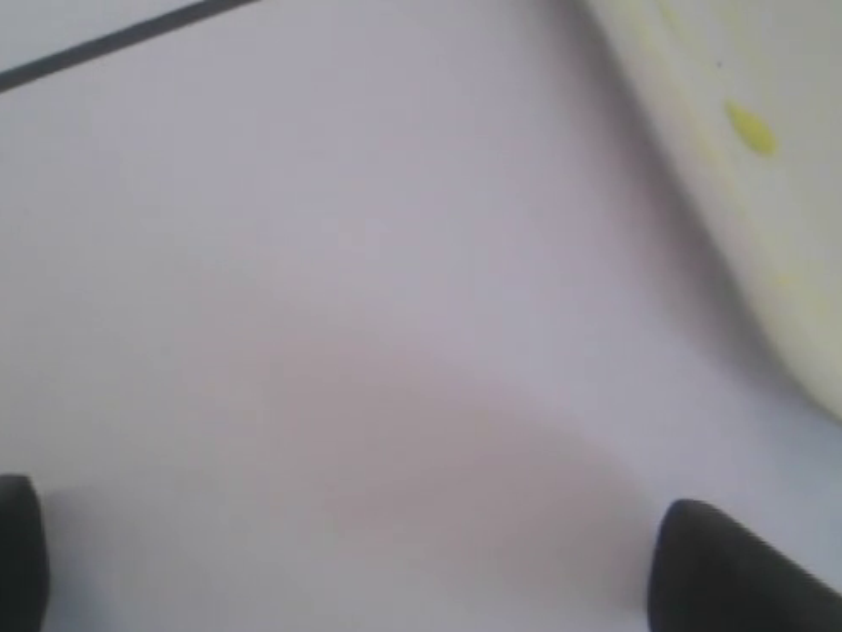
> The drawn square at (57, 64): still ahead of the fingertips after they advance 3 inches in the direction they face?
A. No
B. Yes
A
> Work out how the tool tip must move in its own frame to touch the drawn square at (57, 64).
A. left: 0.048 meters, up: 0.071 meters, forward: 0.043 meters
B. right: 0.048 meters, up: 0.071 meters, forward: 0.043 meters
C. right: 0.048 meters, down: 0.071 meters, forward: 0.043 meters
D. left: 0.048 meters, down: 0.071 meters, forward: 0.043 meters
A
